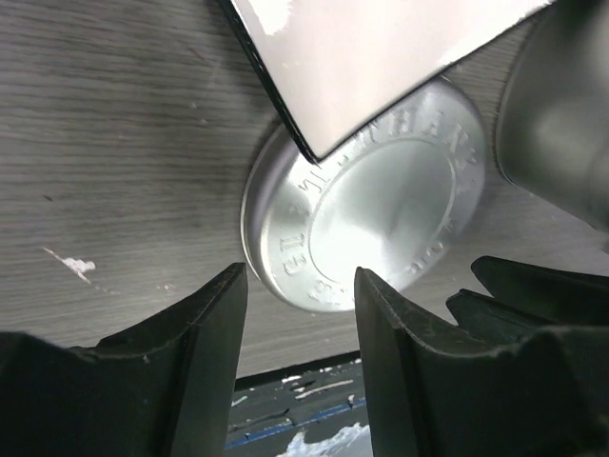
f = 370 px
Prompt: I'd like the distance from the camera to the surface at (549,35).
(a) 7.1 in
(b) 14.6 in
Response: (a)

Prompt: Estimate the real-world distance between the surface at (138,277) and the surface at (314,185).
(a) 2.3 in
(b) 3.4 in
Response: (b)

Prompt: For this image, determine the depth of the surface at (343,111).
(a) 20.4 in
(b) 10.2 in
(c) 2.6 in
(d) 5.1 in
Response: (d)

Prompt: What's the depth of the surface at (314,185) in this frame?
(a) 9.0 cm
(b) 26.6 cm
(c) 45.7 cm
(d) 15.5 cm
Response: (d)

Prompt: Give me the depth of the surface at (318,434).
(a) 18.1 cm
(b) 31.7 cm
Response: (b)

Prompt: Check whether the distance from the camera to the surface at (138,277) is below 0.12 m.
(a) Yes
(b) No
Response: (b)

